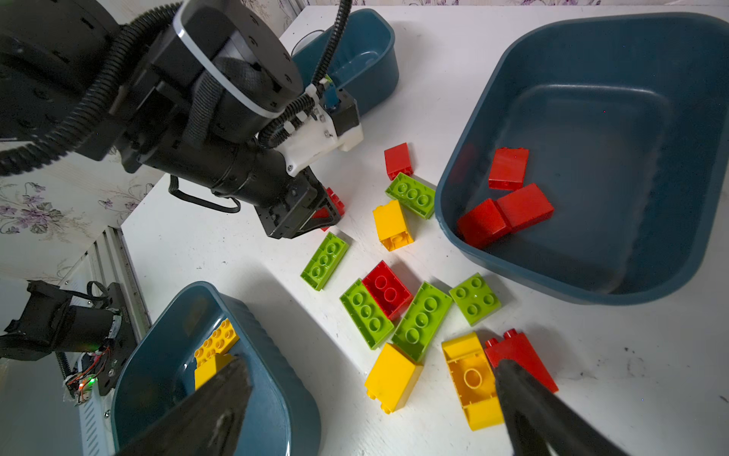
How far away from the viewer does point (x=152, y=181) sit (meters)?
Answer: 0.661 m
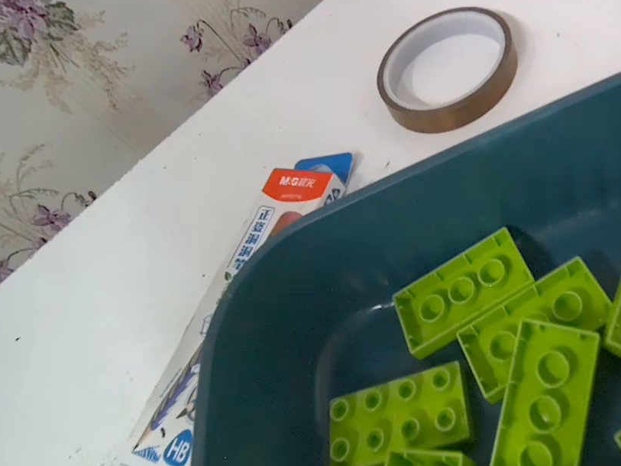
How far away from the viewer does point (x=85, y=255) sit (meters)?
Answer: 0.437 m
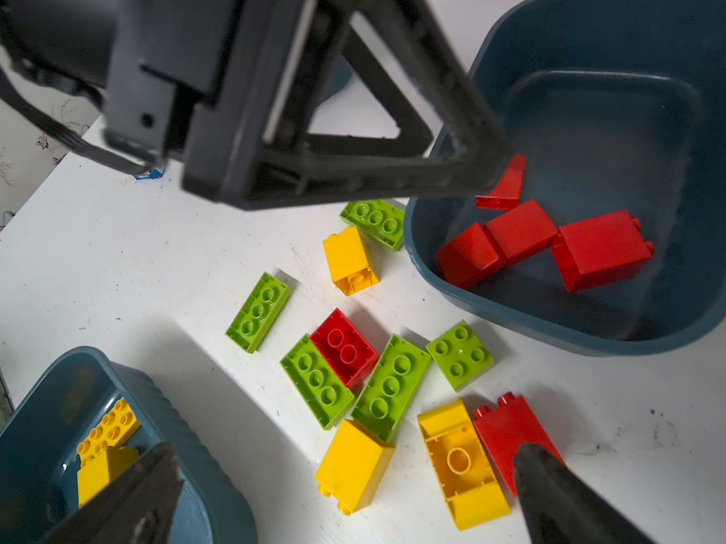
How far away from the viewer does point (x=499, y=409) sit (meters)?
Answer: 0.207 m
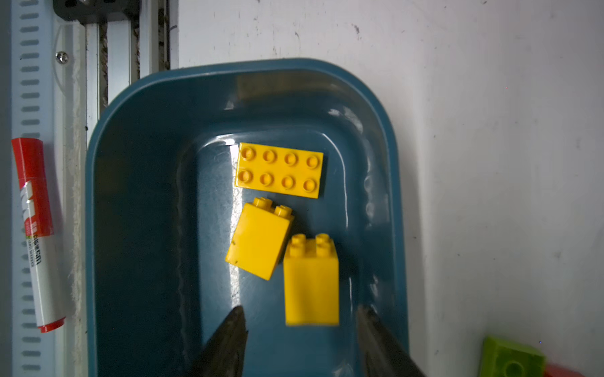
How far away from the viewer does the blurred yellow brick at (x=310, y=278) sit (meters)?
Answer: 0.131 m
